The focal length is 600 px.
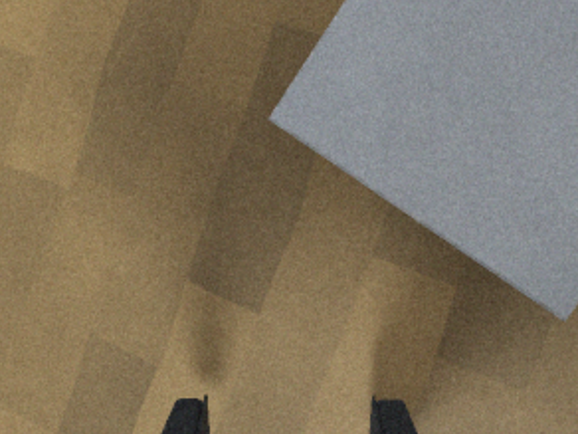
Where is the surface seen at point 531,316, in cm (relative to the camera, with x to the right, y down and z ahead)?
(5.9, 2.4, 14.9)

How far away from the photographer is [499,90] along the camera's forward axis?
12.8 cm

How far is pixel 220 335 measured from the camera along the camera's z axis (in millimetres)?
169

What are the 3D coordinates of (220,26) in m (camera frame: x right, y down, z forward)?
(-0.019, -0.053, 0.167)

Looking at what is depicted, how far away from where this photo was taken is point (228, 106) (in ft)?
0.548

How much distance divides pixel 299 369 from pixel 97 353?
2.41 inches

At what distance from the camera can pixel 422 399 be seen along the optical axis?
15.6 centimetres

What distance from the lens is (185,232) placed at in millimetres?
171

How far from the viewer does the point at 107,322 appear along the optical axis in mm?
178

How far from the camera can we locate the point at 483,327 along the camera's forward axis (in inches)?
5.98

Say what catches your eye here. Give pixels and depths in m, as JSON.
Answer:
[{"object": "box", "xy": [575, 30], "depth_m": 0.124}]

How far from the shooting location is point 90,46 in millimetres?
177

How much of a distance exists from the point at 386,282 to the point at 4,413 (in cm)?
12.5
